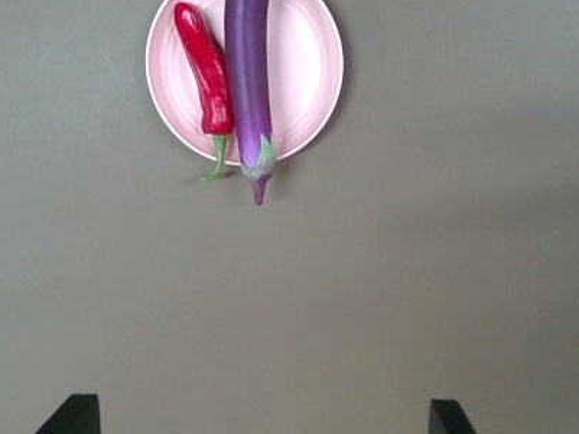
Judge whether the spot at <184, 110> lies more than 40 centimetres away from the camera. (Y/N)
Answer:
Y
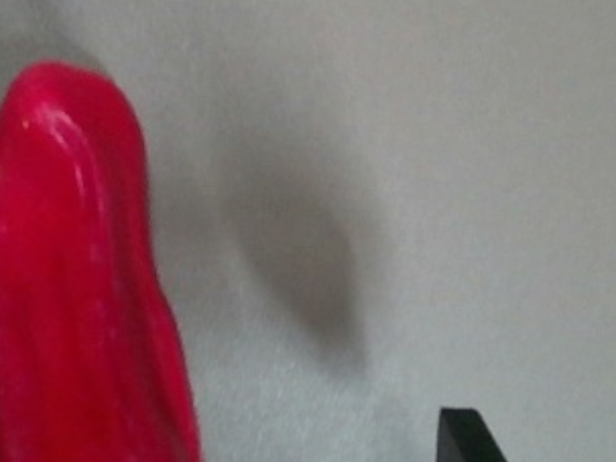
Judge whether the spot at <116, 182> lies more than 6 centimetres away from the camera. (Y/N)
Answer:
Y
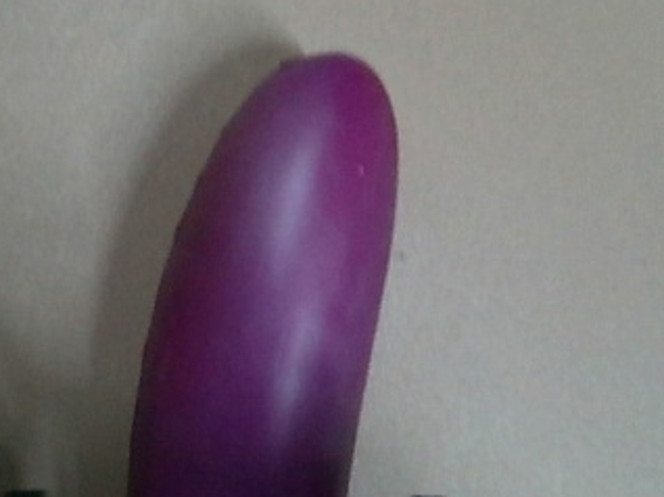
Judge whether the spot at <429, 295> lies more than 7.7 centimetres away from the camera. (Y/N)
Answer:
Y
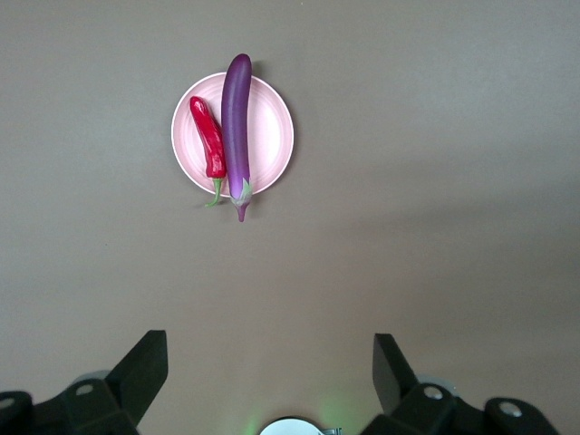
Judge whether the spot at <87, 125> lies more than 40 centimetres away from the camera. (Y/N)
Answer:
Y
